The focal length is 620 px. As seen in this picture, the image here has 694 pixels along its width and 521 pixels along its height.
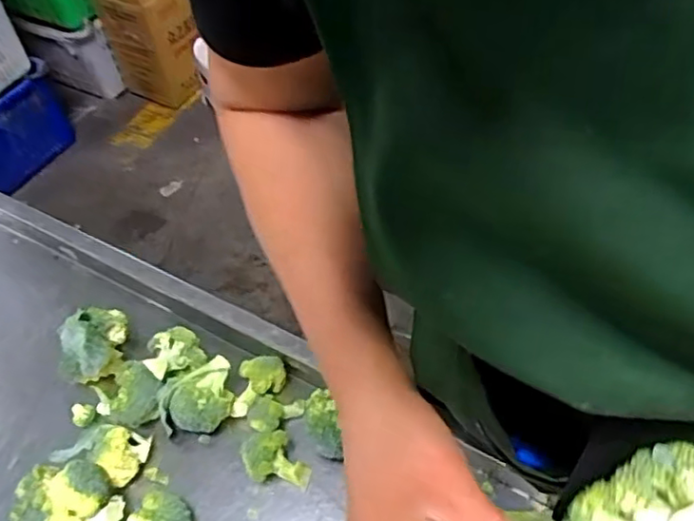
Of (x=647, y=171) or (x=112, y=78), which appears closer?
(x=647, y=171)

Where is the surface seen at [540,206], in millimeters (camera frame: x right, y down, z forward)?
(66, -18, 213)

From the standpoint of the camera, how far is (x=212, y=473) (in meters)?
0.54

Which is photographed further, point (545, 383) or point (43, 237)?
point (43, 237)

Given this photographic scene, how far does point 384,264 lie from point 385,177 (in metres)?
0.04

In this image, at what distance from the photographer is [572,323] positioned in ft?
0.80

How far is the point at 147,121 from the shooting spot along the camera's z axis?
204.9 centimetres

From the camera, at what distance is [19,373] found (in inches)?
24.47

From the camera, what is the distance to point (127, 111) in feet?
7.23

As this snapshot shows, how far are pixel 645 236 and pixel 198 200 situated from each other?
63.87 inches

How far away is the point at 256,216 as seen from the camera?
399 mm

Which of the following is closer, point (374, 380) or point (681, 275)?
point (681, 275)

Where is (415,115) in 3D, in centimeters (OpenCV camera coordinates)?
(2.4, -5.0, 21.6)

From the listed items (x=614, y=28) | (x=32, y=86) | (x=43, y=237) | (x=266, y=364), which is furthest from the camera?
(x=32, y=86)

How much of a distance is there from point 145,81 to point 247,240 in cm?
84.4

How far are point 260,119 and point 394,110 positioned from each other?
0.20 m

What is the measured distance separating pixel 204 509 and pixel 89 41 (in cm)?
180.3

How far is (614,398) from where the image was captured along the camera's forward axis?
0.25 metres

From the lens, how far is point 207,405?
0.53 metres

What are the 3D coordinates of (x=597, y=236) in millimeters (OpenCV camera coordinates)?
(85, -8, 211)

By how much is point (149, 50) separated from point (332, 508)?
178.9 centimetres

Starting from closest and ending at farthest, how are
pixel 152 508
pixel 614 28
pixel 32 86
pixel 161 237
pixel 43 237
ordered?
pixel 614 28
pixel 152 508
pixel 43 237
pixel 161 237
pixel 32 86

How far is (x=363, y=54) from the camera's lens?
0.711ft
